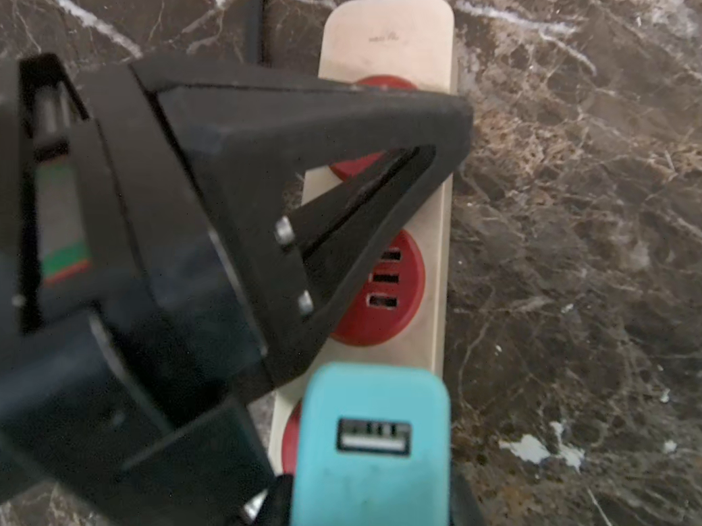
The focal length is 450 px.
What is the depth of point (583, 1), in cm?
17.7
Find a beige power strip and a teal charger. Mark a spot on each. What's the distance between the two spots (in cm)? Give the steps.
Beige power strip: at (392, 34), depth ≈ 15.2 cm
Teal charger: at (370, 491), depth ≈ 7.2 cm
Gap in the image plane ≈ 10.2 cm
Depth gap = 15.2 - 7.2 = 8.0 cm
Straight-line distance = √(gap in the image plane² + depth gap²) = √(10.2² + 8.0²) = 13.0 cm
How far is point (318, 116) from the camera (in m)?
0.087
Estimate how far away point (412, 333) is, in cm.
13.0
